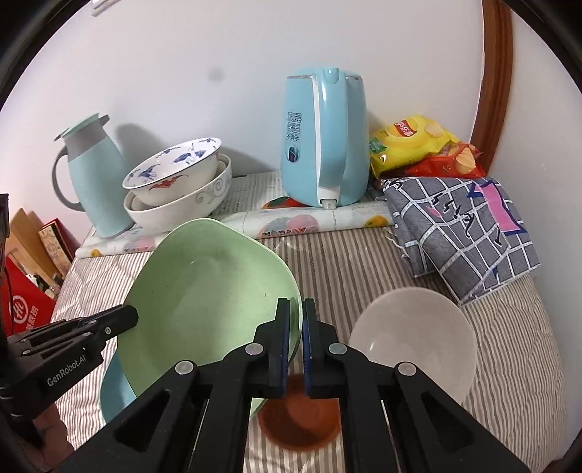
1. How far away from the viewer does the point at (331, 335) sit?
90 millimetres
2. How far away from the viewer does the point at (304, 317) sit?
103 millimetres
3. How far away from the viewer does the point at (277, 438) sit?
132 millimetres
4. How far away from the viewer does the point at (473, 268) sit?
186 millimetres
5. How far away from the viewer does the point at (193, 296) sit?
160 millimetres
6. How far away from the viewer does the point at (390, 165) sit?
335 millimetres
